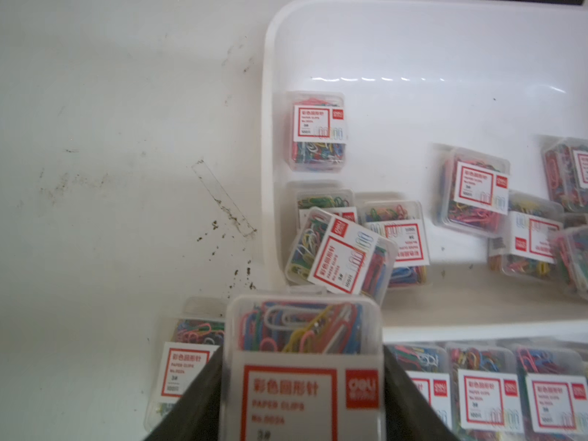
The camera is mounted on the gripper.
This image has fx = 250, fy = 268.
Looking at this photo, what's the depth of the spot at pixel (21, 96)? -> About 24.9 cm from the camera.
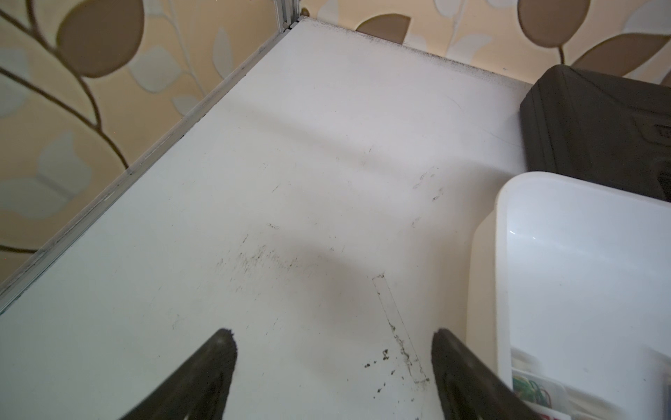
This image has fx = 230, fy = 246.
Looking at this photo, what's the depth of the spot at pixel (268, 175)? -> About 27.3 cm from the camera.
